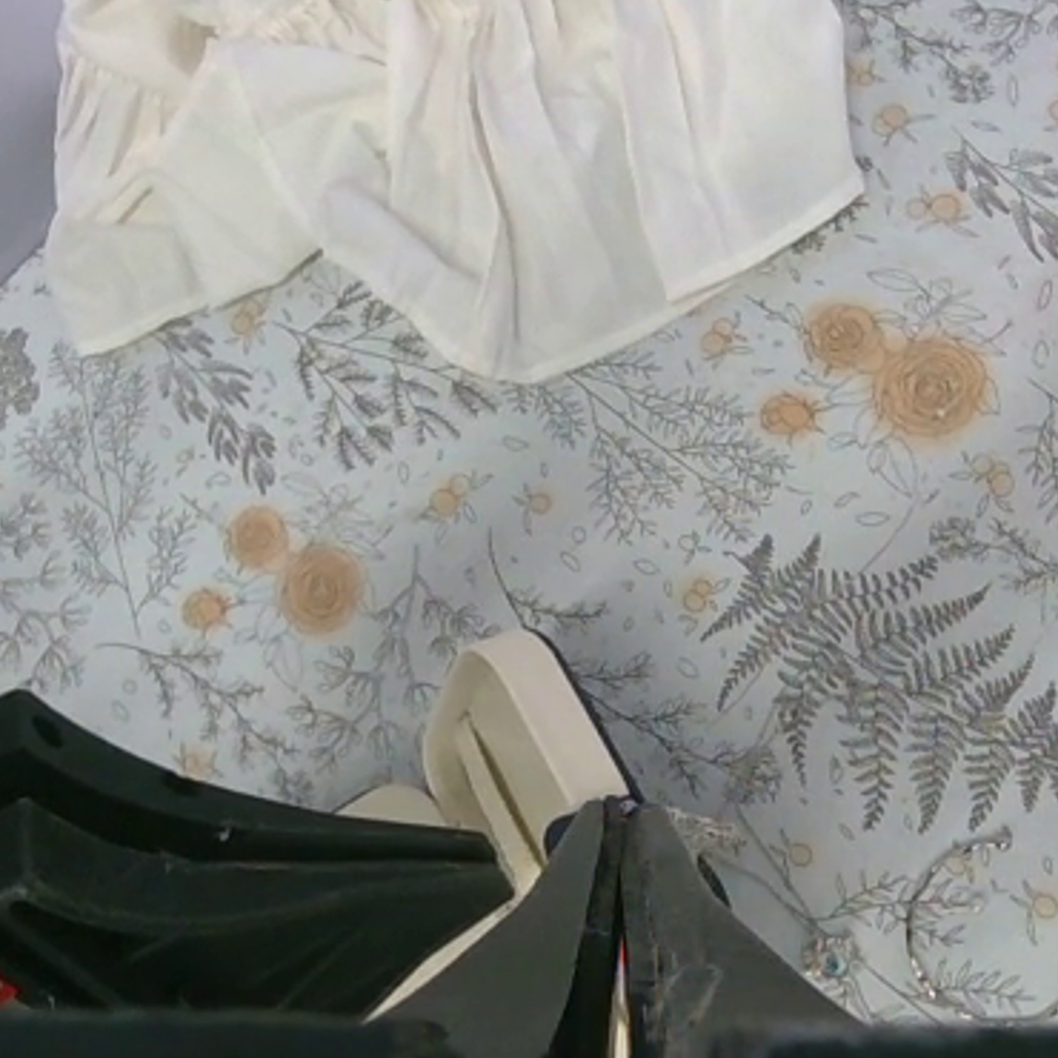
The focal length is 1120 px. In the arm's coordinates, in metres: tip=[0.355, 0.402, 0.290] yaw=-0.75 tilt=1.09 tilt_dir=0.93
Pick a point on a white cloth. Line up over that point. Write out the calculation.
White cloth: at (541, 164)
Going straight down, the gripper lands at: (795, 876)
Offset right in the picture: about -0.092 m
Offset up in the picture: about 0.289 m
Picture right, in the arm's axes = (cos(yaw), sin(yaw)) = (cos(-0.75), sin(-0.75)) = (0.732, -0.682)
Picture up, in the arm's axes = (-sin(yaw), cos(yaw)) = (0.682, 0.732)
Move = offset right * picture right + offset up * picture up = -0.092 * (0.732, -0.682) + 0.289 * (0.682, 0.732) = (0.130, 0.274) m
New position = tip + move = (0.355, 0.402) + (0.130, 0.274) = (0.485, 0.676) m
Distance to move = sqrt(0.130^2 + 0.274^2) = 0.303 m
Lined up already (within 0.02 m)? 0.303 >= 0.02, so no
